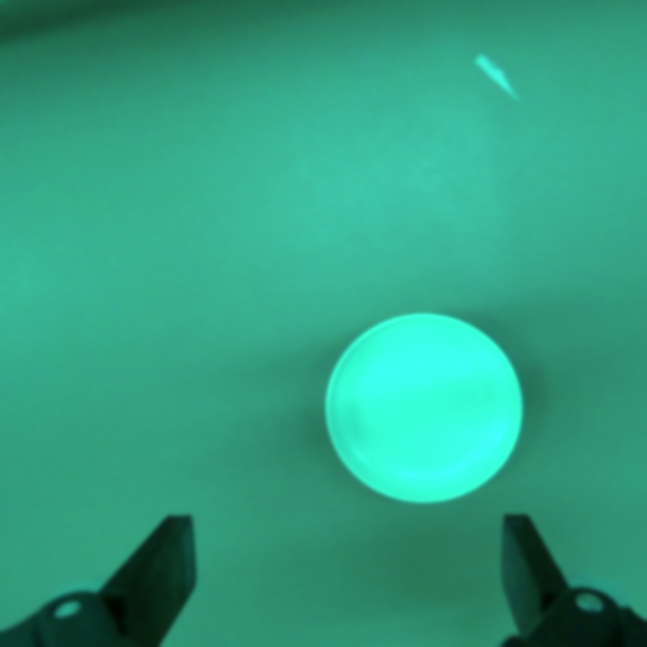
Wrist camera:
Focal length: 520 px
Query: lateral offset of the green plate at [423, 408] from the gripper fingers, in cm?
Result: 5.3 to the right
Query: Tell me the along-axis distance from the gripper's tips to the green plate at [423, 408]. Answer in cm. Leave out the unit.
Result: 38.1
